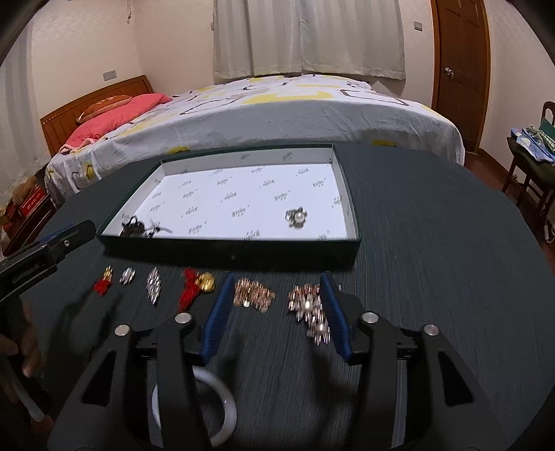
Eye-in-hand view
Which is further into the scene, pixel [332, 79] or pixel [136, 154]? Pixel [332, 79].
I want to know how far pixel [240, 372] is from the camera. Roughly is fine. Around 0.13 meters.
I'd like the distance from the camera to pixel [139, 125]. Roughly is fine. Around 0.69 meters.
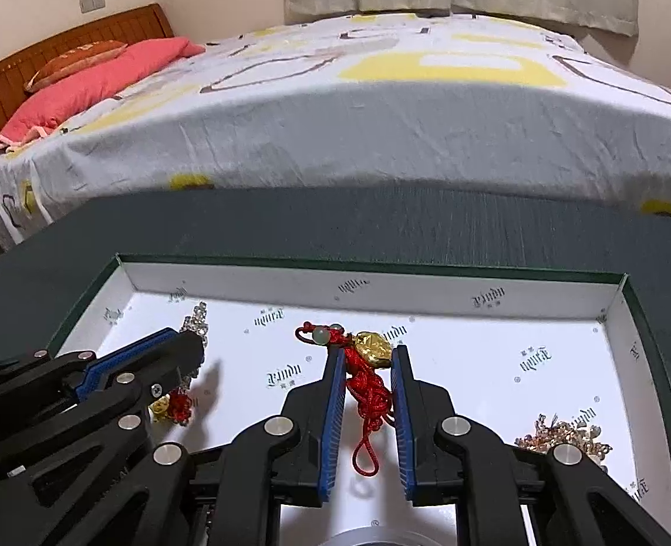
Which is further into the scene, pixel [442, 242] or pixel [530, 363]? Pixel [442, 242].
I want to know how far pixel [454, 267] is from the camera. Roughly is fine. Around 0.17 meters.
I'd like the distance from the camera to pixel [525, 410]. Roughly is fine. Around 0.14 meters.
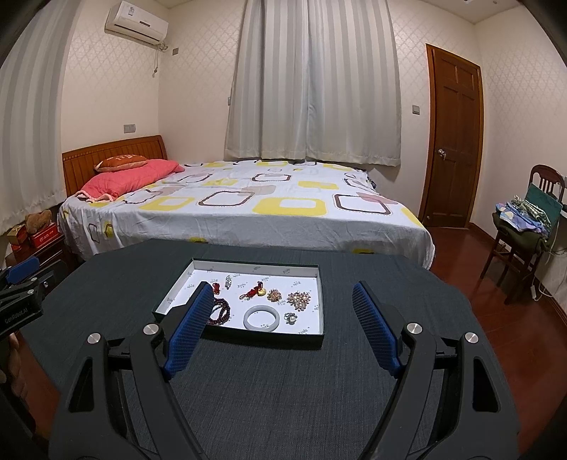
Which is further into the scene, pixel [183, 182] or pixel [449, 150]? Pixel [449, 150].
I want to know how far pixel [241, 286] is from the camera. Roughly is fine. Around 0.49 meters.
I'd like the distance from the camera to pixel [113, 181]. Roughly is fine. Around 1.08 meters.
